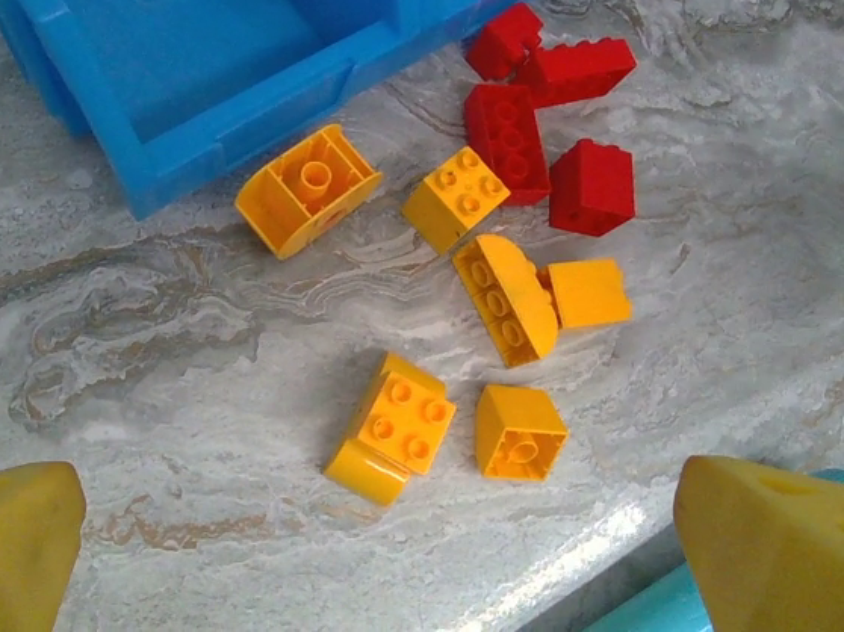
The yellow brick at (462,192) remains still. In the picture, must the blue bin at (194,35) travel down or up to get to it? down
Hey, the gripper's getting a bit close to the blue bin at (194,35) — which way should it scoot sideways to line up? left
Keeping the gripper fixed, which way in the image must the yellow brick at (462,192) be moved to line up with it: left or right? left
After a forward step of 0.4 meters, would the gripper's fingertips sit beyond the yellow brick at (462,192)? yes
